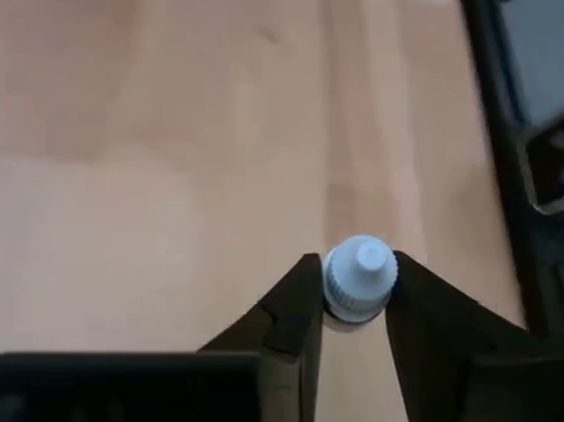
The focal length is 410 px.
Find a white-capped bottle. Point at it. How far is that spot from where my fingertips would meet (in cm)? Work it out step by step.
Where the fingertips would meet: at (347, 273), depth ≈ 11.0 cm
White-capped bottle: at (358, 278), depth ≈ 8.6 cm
Forward = object depth − fingertip depth = 8.6 − 11.0 = -2.4 cm
Right of the fingertips ≈ 0.0 cm
Down from the fingertips ≈ -0.3 cm
Distance = √(forward² + right² + down²) = √((-2.4)² + 0.0² + (-0.3)²) = 2.4 cm
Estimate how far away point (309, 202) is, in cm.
18.0
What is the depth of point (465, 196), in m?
0.204
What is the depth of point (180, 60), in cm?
19.2
